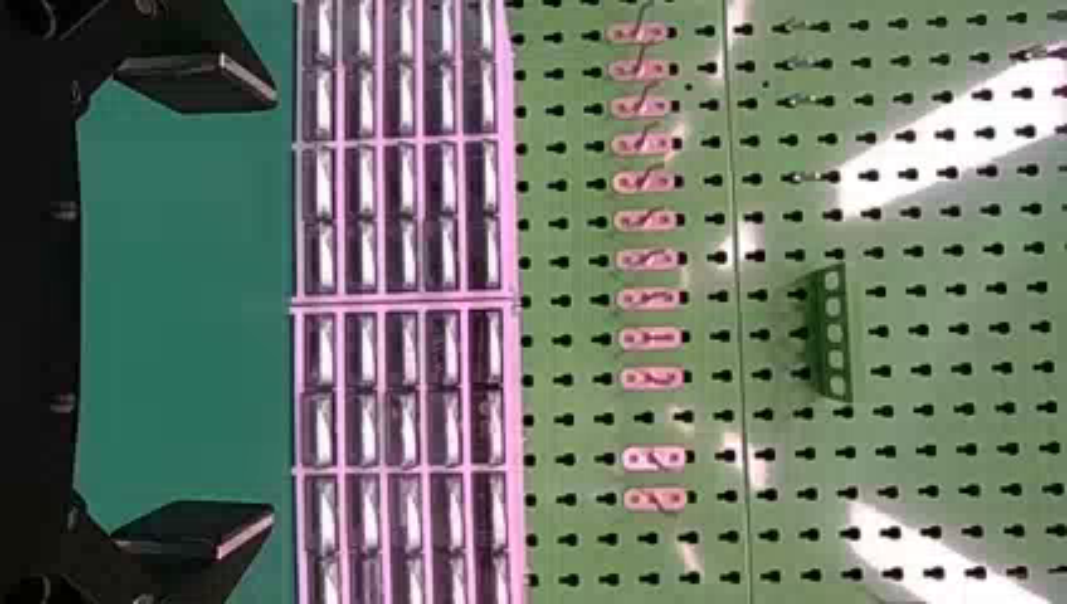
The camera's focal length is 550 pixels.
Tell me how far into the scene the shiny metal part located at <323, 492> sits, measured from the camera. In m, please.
roughly 0.524 m
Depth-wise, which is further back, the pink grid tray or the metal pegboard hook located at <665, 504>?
the metal pegboard hook
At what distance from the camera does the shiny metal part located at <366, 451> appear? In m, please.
roughly 0.528 m
